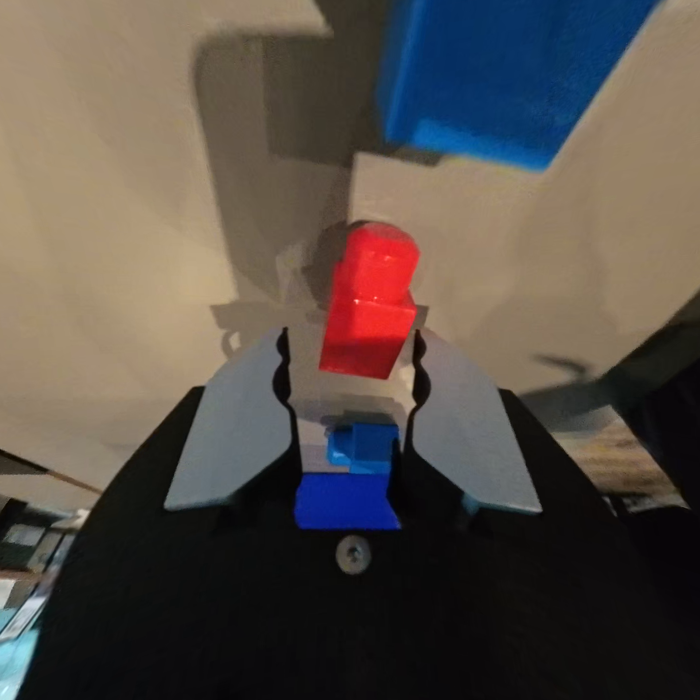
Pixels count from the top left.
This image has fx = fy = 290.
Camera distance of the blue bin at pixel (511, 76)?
It's 4.5 centimeters away.
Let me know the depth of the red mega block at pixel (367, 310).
About 10.5 centimeters from the camera.
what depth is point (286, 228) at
It's 11.7 centimeters away.
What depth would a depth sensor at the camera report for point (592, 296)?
Approximately 13.9 centimeters.
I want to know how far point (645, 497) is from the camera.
It's about 294.0 centimeters away.
